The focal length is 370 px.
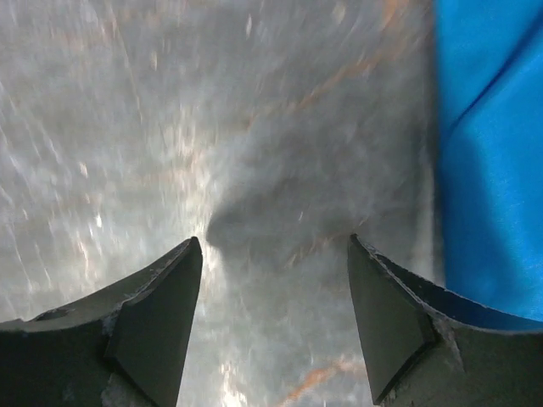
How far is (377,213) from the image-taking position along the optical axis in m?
0.147

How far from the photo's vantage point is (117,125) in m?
0.153

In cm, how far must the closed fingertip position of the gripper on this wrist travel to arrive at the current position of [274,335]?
4.8

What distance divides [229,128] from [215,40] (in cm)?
3.3

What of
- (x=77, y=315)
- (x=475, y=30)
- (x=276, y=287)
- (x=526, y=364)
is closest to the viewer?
(x=526, y=364)

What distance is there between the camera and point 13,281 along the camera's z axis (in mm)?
183

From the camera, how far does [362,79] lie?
13.4 cm

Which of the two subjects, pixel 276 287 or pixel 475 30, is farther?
pixel 276 287

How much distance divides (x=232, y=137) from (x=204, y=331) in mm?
93

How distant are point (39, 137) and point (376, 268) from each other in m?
0.149

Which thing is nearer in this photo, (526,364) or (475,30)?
(526,364)

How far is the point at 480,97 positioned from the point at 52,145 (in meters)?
0.167

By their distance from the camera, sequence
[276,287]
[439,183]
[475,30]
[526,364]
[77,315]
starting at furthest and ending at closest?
1. [276,287]
2. [439,183]
3. [475,30]
4. [77,315]
5. [526,364]

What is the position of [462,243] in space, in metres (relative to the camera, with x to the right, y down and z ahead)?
(0.071, 0.015, 0.134)

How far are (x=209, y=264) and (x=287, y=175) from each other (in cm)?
5.4

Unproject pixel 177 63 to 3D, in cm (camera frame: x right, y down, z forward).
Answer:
(-3.6, -5.4, 14.2)

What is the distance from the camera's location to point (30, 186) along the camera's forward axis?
0.167 meters

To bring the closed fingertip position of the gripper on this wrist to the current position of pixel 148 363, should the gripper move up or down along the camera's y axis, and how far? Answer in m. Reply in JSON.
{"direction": "down", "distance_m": 0.021}

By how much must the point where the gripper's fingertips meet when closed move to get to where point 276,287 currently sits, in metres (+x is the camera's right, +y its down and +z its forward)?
(0.001, 0.020, 0.013)

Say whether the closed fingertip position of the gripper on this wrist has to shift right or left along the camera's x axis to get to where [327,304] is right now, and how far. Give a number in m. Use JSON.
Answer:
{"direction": "right", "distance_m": 0.024}

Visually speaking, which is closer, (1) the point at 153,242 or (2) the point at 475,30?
(2) the point at 475,30

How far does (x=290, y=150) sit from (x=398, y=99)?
0.044 meters

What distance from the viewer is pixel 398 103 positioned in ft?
0.442

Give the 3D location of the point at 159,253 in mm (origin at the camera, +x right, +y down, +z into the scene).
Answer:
(-50, 22, 167)

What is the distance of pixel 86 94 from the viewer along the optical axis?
0.496 feet

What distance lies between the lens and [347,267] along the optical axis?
0.155 m

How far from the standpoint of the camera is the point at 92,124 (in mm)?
154
